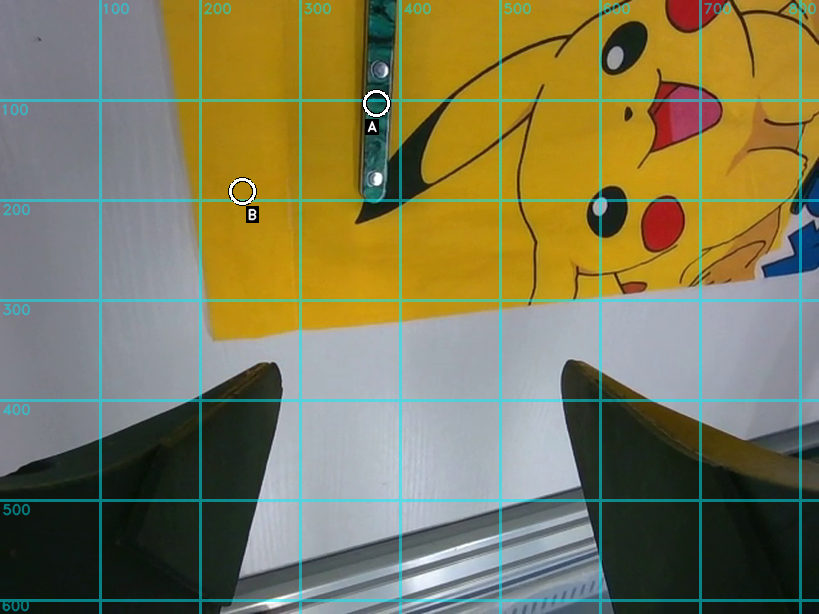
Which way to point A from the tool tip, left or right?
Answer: Left
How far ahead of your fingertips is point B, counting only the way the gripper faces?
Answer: Around 96 millimetres
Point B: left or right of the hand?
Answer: Left
